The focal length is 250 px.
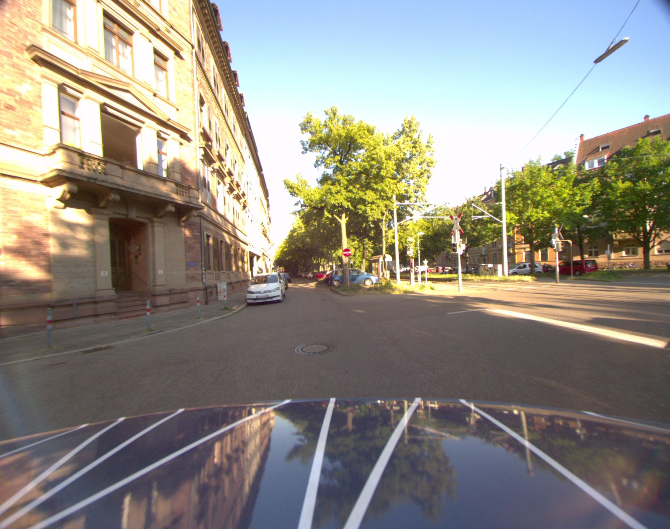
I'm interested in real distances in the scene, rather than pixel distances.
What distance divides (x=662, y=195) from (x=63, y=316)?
5293 cm

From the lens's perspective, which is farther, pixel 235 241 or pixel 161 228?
pixel 235 241

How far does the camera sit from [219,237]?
16298mm

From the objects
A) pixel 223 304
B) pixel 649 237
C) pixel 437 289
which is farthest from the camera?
pixel 649 237

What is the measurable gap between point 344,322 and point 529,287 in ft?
49.7

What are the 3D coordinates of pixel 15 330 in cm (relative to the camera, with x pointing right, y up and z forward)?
(-912, -189, 706)

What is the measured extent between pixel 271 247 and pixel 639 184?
5846cm

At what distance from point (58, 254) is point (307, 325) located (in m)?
8.20

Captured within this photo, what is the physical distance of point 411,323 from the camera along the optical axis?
718 centimetres

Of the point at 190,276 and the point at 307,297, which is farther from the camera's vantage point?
the point at 307,297

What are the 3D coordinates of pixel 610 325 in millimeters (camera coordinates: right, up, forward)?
(7014, -1558, 6417)

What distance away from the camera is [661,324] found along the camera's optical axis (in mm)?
6350

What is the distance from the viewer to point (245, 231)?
25330mm

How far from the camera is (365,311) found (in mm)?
9316

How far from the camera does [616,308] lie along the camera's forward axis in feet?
28.1

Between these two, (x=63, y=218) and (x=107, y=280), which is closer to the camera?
(x=63, y=218)

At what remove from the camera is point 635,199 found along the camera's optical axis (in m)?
28.0

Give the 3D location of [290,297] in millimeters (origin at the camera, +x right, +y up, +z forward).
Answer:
(-2899, -2178, 16264)

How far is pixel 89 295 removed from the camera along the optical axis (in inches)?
336

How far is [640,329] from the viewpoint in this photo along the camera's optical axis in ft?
19.6

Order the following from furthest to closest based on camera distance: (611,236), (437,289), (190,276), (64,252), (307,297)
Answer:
(611,236) → (437,289) → (307,297) → (190,276) → (64,252)

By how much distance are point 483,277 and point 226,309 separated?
23.5 m

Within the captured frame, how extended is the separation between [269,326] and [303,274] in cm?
5577
